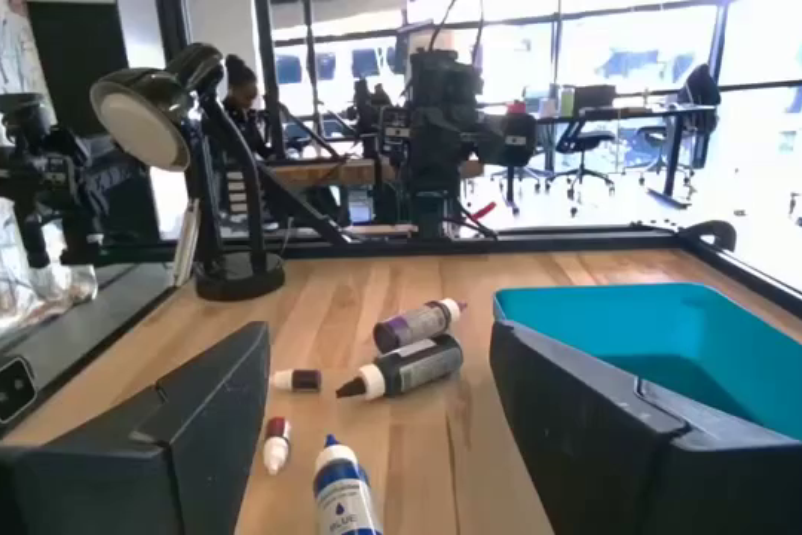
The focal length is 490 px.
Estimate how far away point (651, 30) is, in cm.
397.5
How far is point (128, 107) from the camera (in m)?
0.522
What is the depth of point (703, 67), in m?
3.980
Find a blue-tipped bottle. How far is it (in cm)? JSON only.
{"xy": [342, 485], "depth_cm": 28.4}
